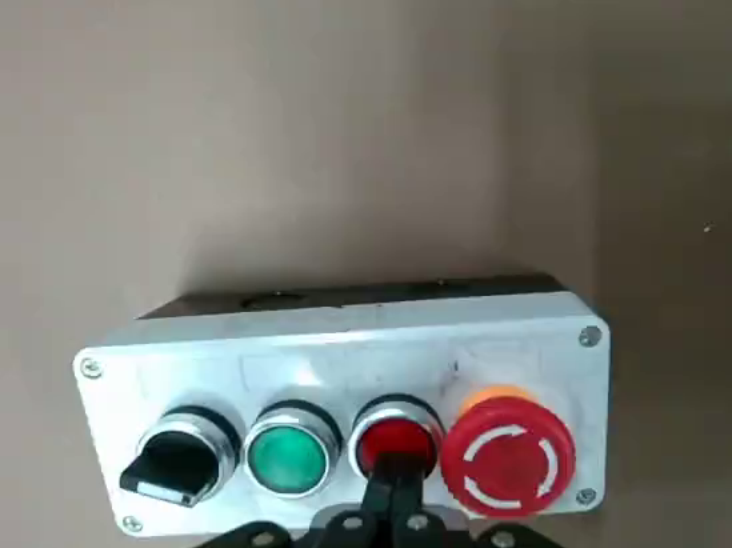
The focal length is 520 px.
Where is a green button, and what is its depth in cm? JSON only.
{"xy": [286, 456], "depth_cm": 15.7}
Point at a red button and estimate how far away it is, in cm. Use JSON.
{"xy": [508, 454], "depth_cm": 14.6}
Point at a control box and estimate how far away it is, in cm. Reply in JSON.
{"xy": [238, 410], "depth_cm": 16.5}
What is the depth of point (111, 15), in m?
0.193
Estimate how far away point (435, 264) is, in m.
0.219
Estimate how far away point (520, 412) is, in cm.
14.5
